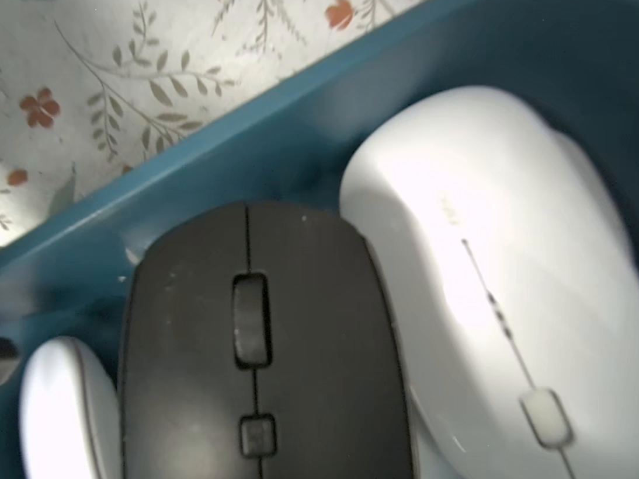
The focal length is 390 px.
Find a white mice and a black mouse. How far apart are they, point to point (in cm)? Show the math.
White mice: at (546, 383), depth ≈ 9.1 cm
Black mouse: at (270, 476), depth ≈ 7.1 cm
Difference across the image ≈ 6.5 cm
Depth difference = 9.1 − 7.1 = 2.0 cm
Total distance = √(difference across the image² + depth difference²) = √(6.5² + 2.0²) = 6.8 cm
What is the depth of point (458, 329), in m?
0.098
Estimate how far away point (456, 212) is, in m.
0.095
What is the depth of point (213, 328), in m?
0.076
